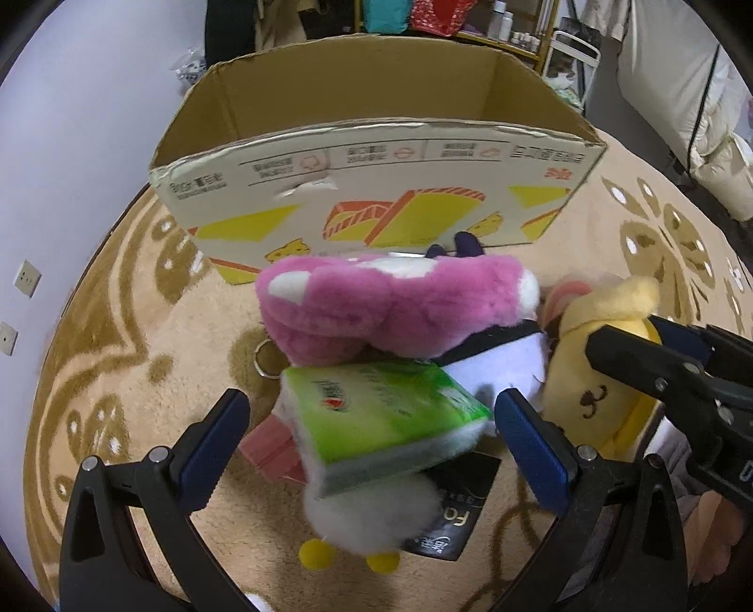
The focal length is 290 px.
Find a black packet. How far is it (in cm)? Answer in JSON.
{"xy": [452, 518], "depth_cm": 11.4}
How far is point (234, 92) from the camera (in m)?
0.165
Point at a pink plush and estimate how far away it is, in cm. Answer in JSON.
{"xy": [386, 306], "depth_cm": 10.3}
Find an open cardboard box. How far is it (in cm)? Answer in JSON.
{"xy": [377, 189], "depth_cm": 13.0}
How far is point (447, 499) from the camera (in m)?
0.119
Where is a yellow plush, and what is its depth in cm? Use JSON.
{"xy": [575, 378], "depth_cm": 10.5}
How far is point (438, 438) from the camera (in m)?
0.094
